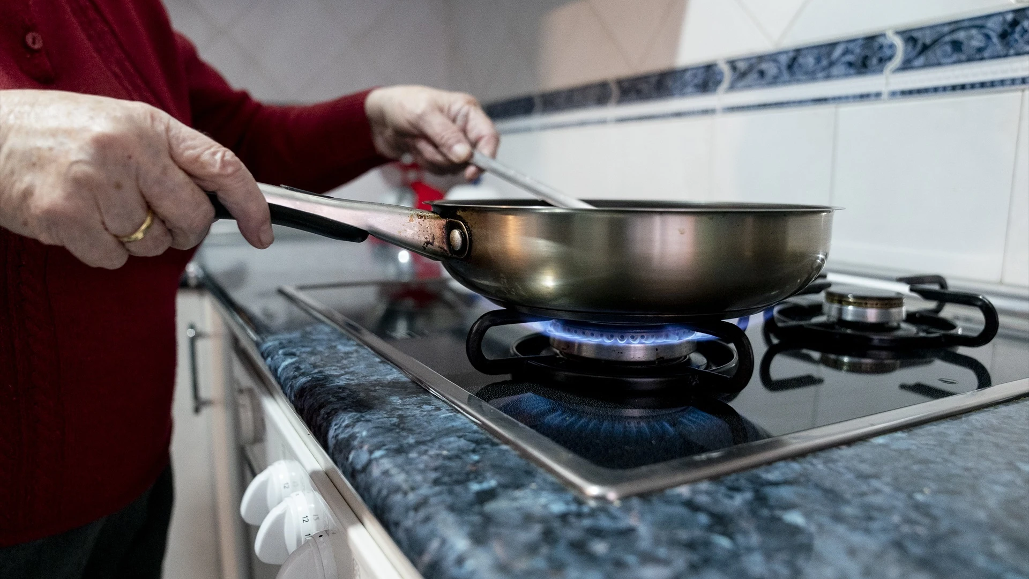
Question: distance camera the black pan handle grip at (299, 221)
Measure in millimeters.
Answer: 428 millimeters

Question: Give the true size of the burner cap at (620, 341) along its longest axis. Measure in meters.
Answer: 0.084 meters

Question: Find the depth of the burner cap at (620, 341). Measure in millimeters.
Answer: 451 millimeters

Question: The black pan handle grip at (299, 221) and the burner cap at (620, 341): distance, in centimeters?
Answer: 18.6 centimeters

